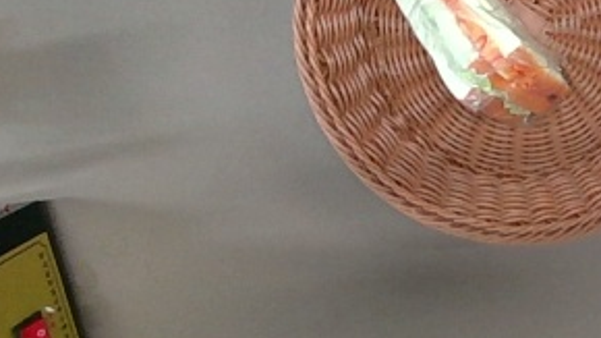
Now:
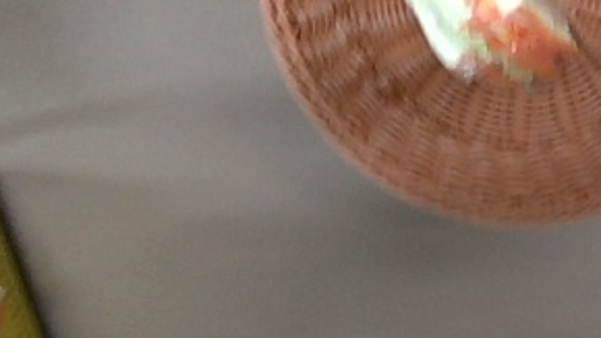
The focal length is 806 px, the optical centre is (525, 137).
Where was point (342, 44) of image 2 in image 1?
[365, 84]
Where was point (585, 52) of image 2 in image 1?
[575, 91]
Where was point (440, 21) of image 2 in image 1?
[451, 62]
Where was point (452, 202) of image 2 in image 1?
[459, 223]
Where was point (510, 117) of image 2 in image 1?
[510, 150]
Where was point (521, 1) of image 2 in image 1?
[520, 45]
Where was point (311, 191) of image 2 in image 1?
[332, 218]
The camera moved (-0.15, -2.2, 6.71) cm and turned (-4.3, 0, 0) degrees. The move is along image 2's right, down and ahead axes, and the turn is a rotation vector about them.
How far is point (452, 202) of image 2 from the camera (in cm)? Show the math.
Same point in image 1: (459, 223)
Lens distortion: small
Corrected for the turn = (459, 223) rotated by (4.3, 0, 0) degrees = (459, 162)
Parallax in y = 162 - 202 = -40 px
Pixels from centre = 162 - 137 = 25 px
Depth = (focal length × move down - pixels from centre × move ahead) / parallax = (806 × (-2.2) - 25 × 6.71) / (-40) = (-1773.2 - 167.75) / (-40) = -1940.95 / (-40) = 48.5 cm
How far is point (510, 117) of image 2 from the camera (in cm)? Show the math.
Same point in image 1: (510, 150)
Lens distortion: small
Corrected for the turn = (510, 150) rotated by (4.3, 0, 0) degrees = (510, 89)
Parallax in y = 89 - 117 = -28 px
Pixels from centre = 89 - 137 = -48 px
Depth = (focal length × move down - pixels from centre × move ahead) / parallax = (806 × (-2.2) - (-48) × 6.71) / (-28) = (-1773.2 - (-322.08)) / (-28) = -1451.12 / (-28) = 51.8 cm
